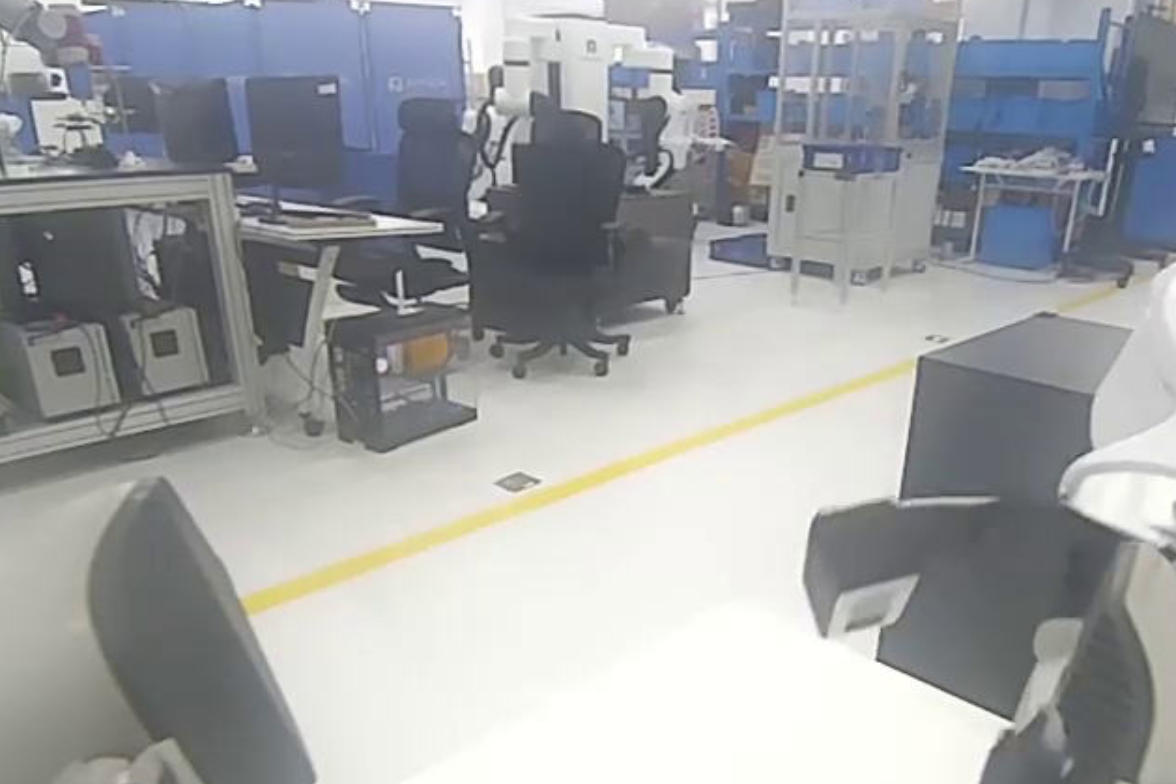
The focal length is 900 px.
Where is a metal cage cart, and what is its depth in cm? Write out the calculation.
Location: (862, 77)
Opposite edges: (772, 126), (943, 145)
Span in pixels = sqrt((943 - 772)^2 + (145 - 126)^2) = 172 px
Physical span ≈ 111.8 cm
Depth = focal length * physical span / span in pixels = 900 * 111.8 / 172 = 585.0 cm
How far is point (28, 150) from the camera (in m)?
3.477
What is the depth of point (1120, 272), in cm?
592.6
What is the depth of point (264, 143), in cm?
339.9
